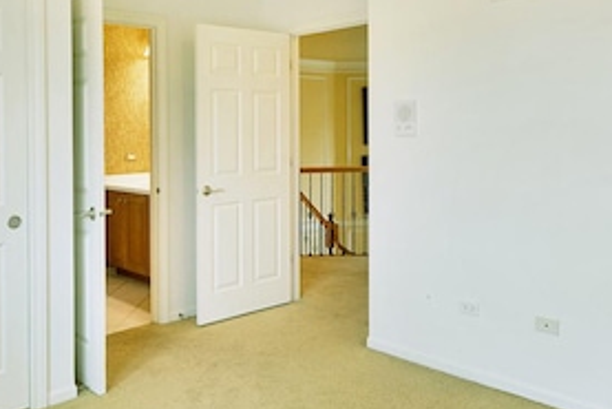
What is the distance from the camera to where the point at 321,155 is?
30.5 feet

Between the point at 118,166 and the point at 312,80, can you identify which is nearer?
the point at 118,166

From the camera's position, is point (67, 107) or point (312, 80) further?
point (312, 80)

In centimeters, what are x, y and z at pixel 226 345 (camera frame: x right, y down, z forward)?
(-51, 88, 405)

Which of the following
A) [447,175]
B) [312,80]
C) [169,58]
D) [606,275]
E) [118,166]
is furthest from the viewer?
[312,80]

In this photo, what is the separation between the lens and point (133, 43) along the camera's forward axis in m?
6.30

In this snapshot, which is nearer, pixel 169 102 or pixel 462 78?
pixel 462 78

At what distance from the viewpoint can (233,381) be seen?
3502 mm

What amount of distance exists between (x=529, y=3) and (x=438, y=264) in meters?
1.53

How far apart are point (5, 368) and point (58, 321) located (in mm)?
304

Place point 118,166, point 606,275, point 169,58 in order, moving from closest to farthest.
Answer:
point 606,275
point 169,58
point 118,166

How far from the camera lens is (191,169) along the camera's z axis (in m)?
4.50

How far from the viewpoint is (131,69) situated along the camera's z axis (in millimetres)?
6357

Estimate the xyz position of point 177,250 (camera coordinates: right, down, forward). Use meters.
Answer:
(-0.94, 0.31, 4.54)

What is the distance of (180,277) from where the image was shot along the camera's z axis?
4.58 m

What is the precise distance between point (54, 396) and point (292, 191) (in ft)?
7.49

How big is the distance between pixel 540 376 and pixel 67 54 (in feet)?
9.60

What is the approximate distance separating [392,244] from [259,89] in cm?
164

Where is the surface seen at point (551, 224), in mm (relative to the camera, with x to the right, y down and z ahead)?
(1228, 84, 3029)

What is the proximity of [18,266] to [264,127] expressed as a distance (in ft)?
6.92

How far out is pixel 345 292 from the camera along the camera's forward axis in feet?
17.2

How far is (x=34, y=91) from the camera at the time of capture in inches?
118

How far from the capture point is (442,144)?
341cm
